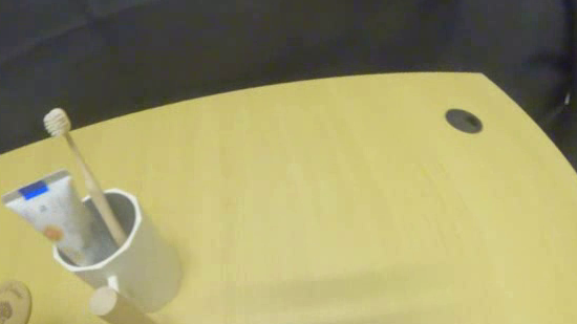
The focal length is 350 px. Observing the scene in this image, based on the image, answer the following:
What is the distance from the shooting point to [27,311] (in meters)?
0.25

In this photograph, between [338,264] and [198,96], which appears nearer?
[338,264]

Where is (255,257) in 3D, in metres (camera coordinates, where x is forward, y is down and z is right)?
(0.307, 0.103, -0.030)

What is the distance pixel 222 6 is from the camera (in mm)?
486

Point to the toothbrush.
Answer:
[82,165]

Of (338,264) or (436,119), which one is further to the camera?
(436,119)

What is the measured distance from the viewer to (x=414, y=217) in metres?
0.33

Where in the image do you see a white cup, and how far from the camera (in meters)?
(137, 262), 0.223 meters

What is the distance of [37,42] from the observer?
455 millimetres

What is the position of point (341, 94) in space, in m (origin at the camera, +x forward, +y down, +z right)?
(0.526, -0.122, 0.087)

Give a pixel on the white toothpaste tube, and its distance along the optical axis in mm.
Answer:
(50, 212), 168 mm

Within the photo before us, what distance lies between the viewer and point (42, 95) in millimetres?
523

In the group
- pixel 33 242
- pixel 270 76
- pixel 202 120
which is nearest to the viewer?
pixel 33 242

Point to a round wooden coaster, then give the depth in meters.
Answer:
(5, 311), 0.248 meters

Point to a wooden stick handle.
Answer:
[129, 318]

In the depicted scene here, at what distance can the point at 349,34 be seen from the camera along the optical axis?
1.808ft

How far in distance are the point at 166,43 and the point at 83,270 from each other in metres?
0.46

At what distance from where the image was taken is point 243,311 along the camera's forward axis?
0.26 m

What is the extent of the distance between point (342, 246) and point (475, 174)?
0.687 ft

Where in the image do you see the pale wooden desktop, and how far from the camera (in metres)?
(370,264), 0.293 metres

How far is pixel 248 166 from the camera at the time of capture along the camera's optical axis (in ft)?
1.35

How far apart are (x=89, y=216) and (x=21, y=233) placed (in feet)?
0.92

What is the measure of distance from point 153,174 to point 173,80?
238 millimetres
